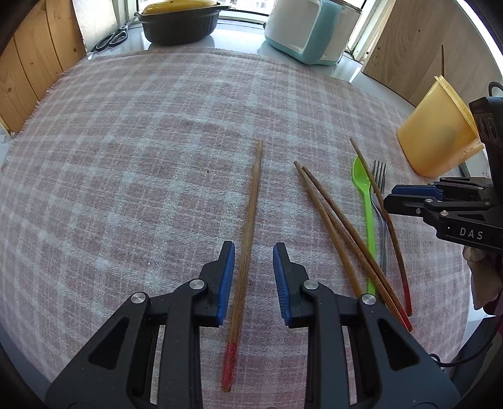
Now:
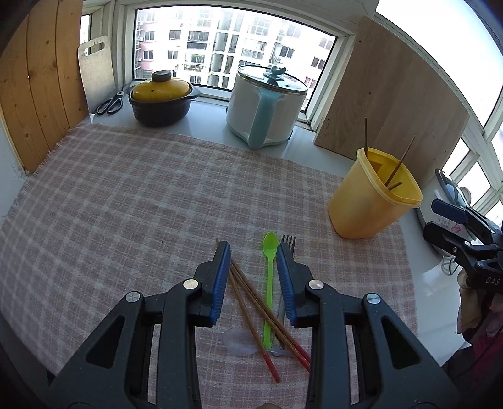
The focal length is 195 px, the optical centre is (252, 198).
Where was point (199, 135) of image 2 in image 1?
[235, 49]
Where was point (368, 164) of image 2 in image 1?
[452, 91]
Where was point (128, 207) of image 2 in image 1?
[145, 129]
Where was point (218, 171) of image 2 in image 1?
[273, 81]
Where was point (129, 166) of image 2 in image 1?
[143, 83]
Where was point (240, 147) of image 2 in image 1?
[289, 61]
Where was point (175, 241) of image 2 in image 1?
[229, 168]
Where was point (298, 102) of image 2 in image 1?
[353, 20]
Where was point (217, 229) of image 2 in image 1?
[291, 149]
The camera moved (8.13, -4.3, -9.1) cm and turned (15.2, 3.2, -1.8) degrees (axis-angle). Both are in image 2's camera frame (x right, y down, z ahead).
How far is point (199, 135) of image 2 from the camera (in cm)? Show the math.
Same point in image 1: (235, 49)
Lens distortion: too large to triangulate
Depth by eye ≈ 42.1 cm
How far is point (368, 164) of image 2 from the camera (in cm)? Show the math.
Same point in image 1: (452, 91)
Lens distortion: too large to triangulate
Depth by eye ≈ 24.7 cm
